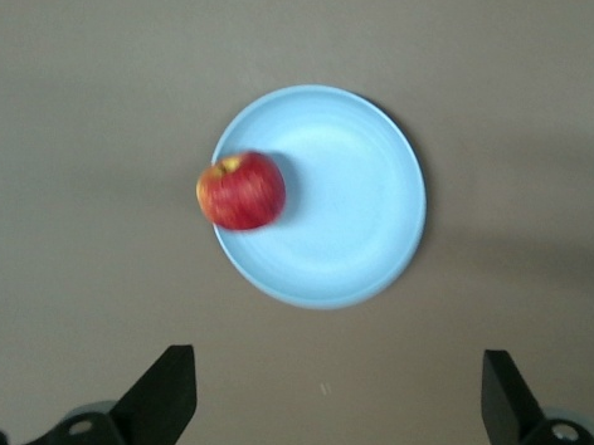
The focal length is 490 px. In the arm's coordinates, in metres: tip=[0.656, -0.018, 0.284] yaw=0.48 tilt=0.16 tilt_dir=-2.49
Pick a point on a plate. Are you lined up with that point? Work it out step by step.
Plate: at (342, 203)
Where the gripper would land: (407, 226)
Offset right in the image ≈ -0.060 m
Offset up in the image ≈ 0.020 m
Image right, in the arm's axes = (cos(yaw), sin(yaw)) = (cos(0.48), sin(0.48)) = (0.887, 0.462)
Image up, in the arm's axes = (-sin(yaw), cos(yaw)) = (-0.462, 0.887)
Move = offset right × image right + offset up × image up = -0.060 × (0.887, 0.462) + 0.020 × (-0.462, 0.887) = (-0.062, -0.010) m
New position = tip + move = (0.656, -0.018) + (-0.062, -0.010) = (0.594, -0.028) m
Distance to move = √((-0.062)² + (-0.010)²) = 0.063 m
Lined up (within 0.02 m)? 0.063 ≥ 0.02, so no
